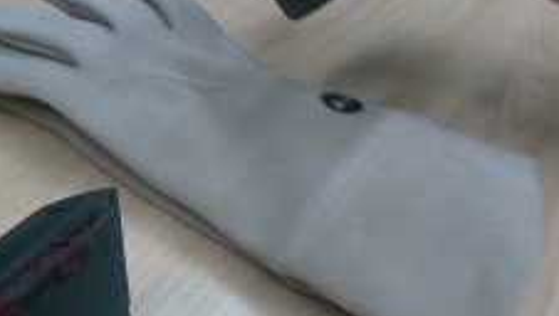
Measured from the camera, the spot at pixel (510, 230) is 6.0 inches away.
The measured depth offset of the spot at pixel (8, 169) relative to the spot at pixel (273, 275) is 1.4 inches.
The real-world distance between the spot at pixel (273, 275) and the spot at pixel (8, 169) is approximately 4.2 inches.
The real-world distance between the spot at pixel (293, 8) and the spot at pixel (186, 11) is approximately 3.6 inches.
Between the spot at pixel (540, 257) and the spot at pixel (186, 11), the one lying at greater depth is the spot at pixel (186, 11).
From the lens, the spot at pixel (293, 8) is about 5.7 inches away.
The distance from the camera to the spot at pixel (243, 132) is 7.4 inches.
